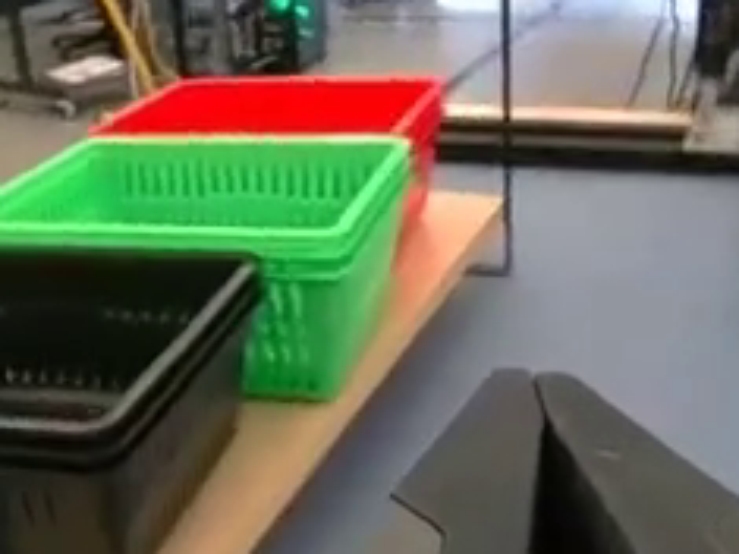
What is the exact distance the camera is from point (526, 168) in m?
0.789

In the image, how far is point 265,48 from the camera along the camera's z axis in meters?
5.596

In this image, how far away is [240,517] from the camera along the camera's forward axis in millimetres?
330

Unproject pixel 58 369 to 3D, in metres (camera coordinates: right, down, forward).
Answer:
(-0.105, 0.031, 0.354)

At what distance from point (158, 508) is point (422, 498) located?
9.36 inches

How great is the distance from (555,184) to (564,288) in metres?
0.192

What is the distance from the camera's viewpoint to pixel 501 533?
0.070 metres

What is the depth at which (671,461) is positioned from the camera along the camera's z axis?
0.261 ft

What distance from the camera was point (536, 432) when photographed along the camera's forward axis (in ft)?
0.288

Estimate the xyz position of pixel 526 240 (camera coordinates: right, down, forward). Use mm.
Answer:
(102, -23, 650)

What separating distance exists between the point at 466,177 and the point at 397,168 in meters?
0.380

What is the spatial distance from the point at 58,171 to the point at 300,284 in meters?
0.146

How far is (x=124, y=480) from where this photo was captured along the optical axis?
0.890ft

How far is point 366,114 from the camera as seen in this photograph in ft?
1.670

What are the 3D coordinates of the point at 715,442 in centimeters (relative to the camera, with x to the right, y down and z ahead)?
(14.5, 6.9, 41.7)

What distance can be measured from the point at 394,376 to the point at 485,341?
55 mm

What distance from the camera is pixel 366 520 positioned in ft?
1.284

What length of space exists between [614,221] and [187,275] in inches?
15.73
